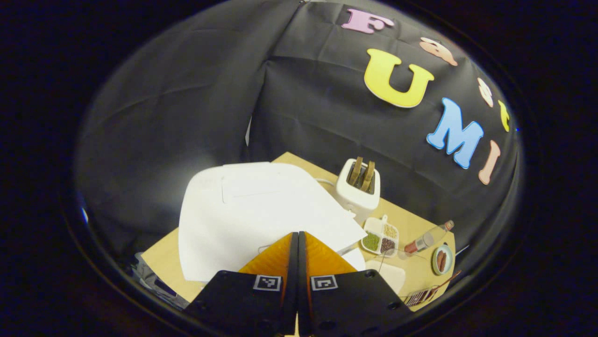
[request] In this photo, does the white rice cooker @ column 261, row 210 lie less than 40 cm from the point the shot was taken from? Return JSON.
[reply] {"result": true}
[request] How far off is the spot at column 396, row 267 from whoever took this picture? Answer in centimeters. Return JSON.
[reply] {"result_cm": 30.8}
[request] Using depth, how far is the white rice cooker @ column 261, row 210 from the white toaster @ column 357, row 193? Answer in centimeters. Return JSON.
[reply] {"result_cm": 28.5}
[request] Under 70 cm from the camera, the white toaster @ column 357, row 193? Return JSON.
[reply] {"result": true}
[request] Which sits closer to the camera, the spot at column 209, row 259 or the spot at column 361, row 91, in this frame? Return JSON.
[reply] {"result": "spot at column 209, row 259"}
